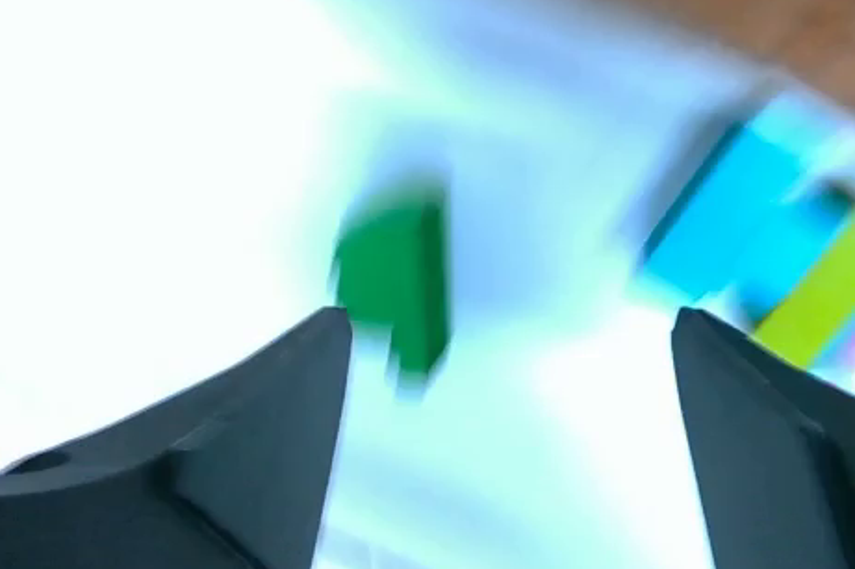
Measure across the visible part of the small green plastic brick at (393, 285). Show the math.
True span ~ 3.6 cm
Edges: (337, 288), (445, 284)
Span in pixels = sqrt((445 - 337)**2 + (288 - 284)**2) = 108 px
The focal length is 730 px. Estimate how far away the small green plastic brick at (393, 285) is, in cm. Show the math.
Depth = focal length * true span / span in pixels = 730 * 3.6 / 108 = 24.3 cm
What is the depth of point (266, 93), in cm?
26.3
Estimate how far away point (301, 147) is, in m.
0.27
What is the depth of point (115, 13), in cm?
26.8
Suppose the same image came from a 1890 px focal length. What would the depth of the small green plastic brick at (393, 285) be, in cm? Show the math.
Depth = focal length * true span / span in pixels = 1890 * 3.6 / 108 = 63.0 cm
